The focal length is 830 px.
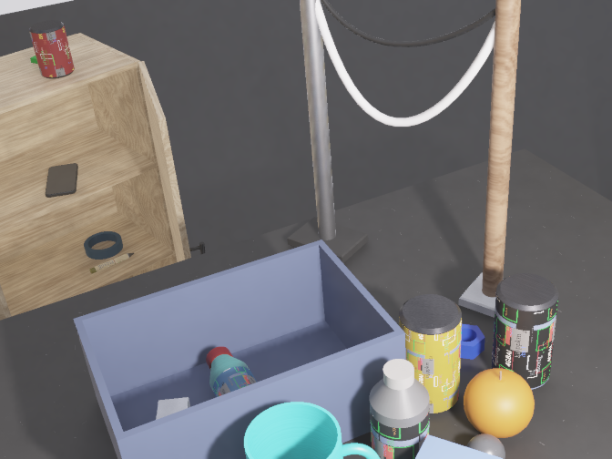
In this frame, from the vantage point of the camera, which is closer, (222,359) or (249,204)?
(222,359)

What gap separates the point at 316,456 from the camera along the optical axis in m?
0.822

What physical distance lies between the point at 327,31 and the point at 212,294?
35.0 cm

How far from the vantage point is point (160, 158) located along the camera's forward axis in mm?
1863

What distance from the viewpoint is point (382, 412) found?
0.804 meters

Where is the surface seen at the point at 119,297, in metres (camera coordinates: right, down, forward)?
(-0.254, 0.092, 1.141)

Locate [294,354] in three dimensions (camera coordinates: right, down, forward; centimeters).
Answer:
(-1.4, 15.2, 101.0)

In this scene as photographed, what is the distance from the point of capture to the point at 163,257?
2175mm

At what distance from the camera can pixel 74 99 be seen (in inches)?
84.99

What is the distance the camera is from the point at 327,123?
1.099 meters

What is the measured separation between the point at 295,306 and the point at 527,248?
35.9cm

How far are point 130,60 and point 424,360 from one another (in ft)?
4.210

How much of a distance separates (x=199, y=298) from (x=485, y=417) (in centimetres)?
34.6

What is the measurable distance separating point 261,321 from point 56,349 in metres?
0.268

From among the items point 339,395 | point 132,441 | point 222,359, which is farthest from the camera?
point 222,359

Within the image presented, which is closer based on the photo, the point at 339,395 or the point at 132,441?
the point at 132,441

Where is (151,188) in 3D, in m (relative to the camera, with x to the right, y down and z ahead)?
(-0.392, -0.105, 2.124)

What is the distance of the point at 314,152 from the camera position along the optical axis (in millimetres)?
1119

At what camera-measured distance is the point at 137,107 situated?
1.989m

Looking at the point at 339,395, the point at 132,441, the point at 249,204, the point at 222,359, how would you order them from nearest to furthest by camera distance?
the point at 132,441 → the point at 339,395 → the point at 222,359 → the point at 249,204

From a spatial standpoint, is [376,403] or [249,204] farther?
[249,204]

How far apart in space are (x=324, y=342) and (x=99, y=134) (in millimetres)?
1367

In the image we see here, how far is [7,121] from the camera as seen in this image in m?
2.065
